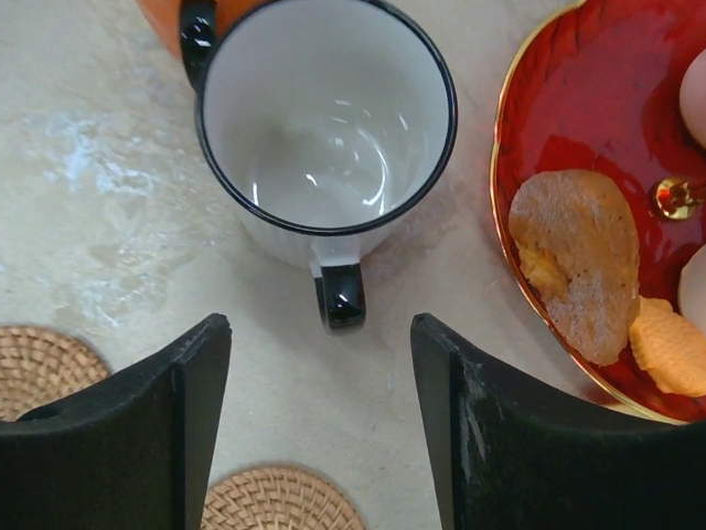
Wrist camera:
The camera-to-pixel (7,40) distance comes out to 0.249 m.
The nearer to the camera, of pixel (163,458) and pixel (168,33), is pixel (163,458).
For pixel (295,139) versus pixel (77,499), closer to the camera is pixel (77,499).
